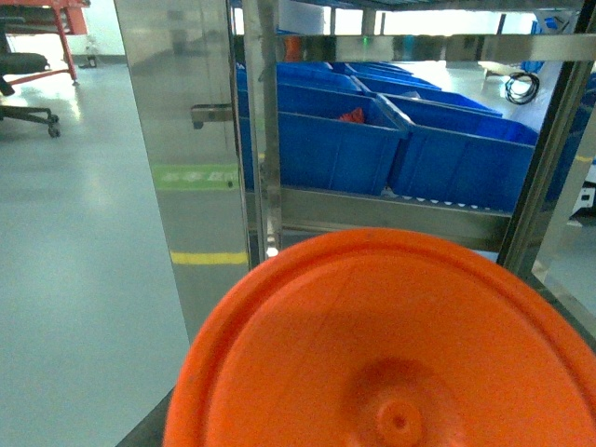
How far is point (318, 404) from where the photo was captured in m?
0.07

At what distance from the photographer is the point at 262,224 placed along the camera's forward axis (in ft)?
2.43

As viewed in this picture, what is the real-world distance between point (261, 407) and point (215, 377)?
1.1 cm

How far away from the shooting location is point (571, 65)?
68.0cm

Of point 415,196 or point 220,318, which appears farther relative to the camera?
point 415,196

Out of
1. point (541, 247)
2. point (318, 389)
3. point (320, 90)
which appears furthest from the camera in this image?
point (320, 90)

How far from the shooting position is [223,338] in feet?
0.26

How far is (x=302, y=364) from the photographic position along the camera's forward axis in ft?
0.24

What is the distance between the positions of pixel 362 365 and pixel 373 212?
79.7cm

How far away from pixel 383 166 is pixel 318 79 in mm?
747

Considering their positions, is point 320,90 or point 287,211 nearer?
point 287,211

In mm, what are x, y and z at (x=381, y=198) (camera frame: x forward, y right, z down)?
(841, 174, -73)

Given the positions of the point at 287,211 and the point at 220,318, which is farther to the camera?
the point at 287,211

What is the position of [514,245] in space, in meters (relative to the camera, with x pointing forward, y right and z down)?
(0.847, 0.482, 0.033)

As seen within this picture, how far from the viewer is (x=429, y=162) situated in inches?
33.55

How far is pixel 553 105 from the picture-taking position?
71.6 cm

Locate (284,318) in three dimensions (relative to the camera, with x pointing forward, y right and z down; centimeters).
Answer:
(7.8, -0.4, 1.8)

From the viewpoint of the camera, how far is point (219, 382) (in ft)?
0.24

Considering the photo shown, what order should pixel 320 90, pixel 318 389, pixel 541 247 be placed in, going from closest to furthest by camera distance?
pixel 318 389 → pixel 541 247 → pixel 320 90

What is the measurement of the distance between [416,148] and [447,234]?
0.731 ft

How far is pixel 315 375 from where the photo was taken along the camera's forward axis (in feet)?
0.24

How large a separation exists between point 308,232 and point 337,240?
0.79 metres
